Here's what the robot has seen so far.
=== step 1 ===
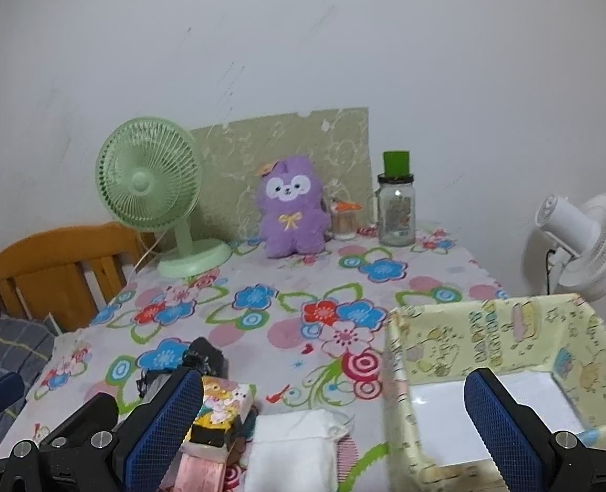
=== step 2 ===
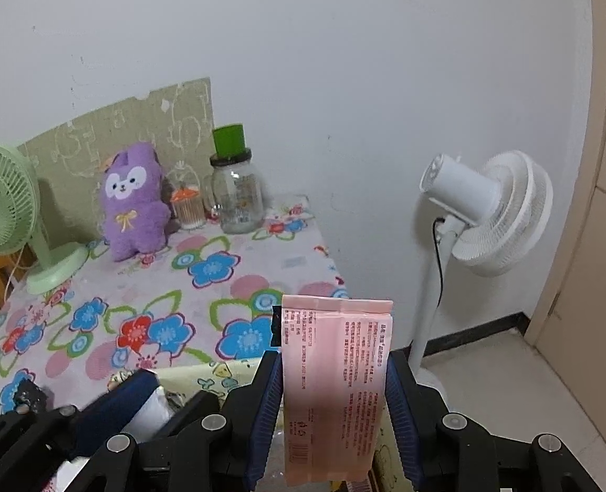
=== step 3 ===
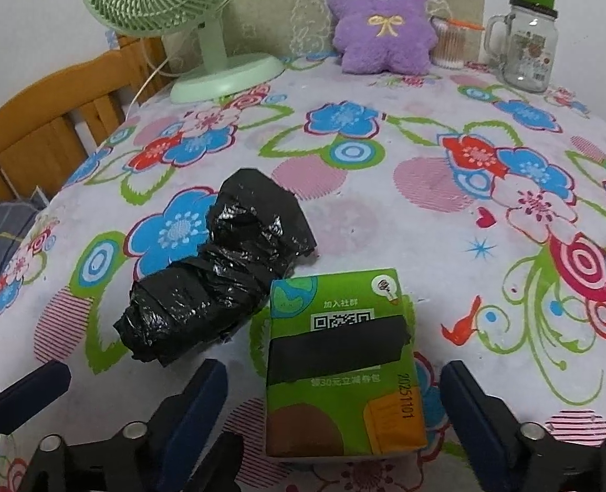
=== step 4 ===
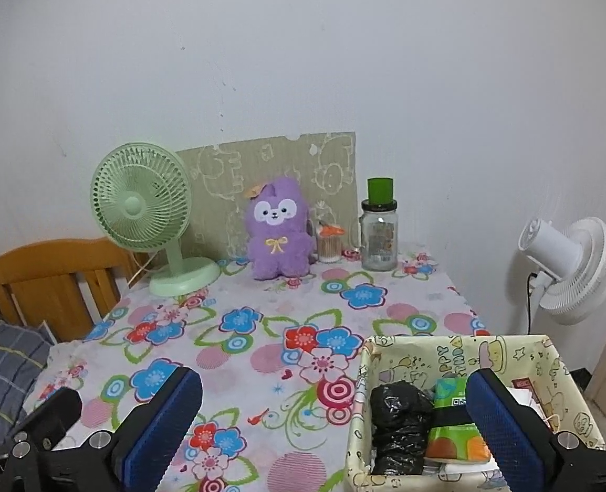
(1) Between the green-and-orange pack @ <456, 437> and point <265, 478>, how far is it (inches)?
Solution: roughly 7.4 inches
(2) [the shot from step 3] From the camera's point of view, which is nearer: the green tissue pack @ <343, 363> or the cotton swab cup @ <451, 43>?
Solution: The green tissue pack is in front.
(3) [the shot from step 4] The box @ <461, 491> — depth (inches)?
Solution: It's about 5.6 inches away.
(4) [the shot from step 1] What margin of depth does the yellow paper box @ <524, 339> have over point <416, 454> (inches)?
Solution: I'd say 4.5 inches.
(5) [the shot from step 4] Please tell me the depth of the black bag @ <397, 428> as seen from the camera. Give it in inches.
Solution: Its depth is about 9.1 inches.
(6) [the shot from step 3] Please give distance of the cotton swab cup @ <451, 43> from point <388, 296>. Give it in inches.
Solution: Just about 18.1 inches.
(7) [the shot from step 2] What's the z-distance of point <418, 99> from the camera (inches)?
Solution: I'd say 25.6 inches.
